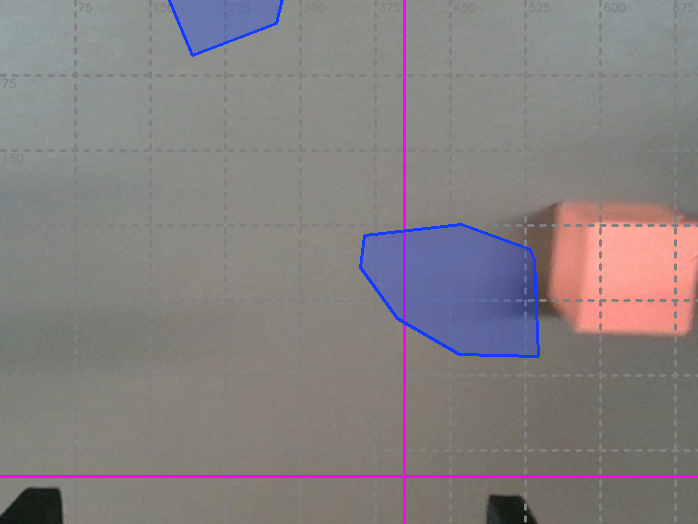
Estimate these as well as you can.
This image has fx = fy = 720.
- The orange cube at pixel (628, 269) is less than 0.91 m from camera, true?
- yep
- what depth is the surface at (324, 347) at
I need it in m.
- 0.458 m
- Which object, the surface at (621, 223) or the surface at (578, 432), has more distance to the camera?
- the surface at (578, 432)
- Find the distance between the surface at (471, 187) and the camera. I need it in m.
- 0.430 m
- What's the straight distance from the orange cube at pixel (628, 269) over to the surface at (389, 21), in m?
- 0.188 m
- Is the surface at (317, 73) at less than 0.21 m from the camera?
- nope
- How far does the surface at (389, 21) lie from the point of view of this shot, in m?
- 0.408 m
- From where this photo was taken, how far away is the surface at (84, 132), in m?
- 0.429 m
